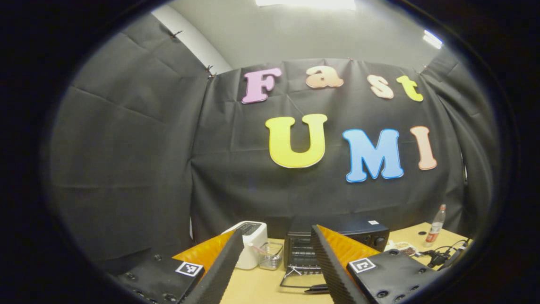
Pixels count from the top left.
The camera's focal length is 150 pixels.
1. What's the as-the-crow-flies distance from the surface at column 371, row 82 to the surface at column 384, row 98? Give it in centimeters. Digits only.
18.0
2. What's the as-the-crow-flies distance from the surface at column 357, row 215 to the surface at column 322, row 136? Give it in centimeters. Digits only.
48.4
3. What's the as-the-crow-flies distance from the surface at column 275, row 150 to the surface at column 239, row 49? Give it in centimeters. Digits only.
234.0
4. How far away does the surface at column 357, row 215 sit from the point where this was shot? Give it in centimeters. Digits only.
52.3
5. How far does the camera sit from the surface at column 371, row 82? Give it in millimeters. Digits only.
810
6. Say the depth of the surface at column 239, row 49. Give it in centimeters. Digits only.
196.1
